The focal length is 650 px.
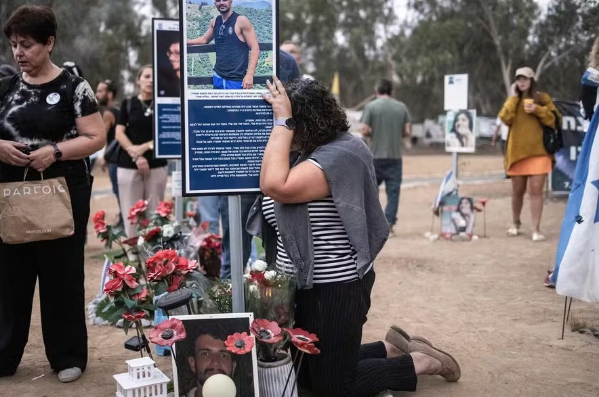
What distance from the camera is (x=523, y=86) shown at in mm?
7484

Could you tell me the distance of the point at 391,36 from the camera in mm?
44438

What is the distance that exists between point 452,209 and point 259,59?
5.80 metres

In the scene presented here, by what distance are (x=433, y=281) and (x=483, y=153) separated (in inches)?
1142

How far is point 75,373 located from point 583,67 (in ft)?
20.9

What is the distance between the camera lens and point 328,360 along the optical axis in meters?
3.04

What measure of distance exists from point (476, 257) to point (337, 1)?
42.5m

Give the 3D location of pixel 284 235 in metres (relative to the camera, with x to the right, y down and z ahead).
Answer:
(-0.07, 0.17, 2.97)

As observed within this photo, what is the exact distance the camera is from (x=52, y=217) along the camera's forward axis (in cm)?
337

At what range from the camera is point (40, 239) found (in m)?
3.38

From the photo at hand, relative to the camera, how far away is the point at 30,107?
344cm

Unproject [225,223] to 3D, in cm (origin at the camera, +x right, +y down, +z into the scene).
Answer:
(-56, 19, 491)

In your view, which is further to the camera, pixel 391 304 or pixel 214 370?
pixel 391 304

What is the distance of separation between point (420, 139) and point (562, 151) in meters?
35.4

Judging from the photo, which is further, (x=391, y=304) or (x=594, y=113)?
(x=391, y=304)

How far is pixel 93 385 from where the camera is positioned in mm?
3586

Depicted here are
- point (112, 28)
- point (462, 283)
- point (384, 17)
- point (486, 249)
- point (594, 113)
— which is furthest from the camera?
point (384, 17)

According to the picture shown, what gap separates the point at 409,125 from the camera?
904 cm

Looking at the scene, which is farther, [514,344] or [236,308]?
[514,344]

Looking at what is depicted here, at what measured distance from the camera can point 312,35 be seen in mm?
47438

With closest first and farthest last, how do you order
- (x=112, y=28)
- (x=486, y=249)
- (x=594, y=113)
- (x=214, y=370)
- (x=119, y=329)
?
(x=214, y=370) → (x=594, y=113) → (x=119, y=329) → (x=486, y=249) → (x=112, y=28)

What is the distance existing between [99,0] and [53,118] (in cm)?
762

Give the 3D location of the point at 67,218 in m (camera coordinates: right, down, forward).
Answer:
(-1.22, 0.11, 3.41)
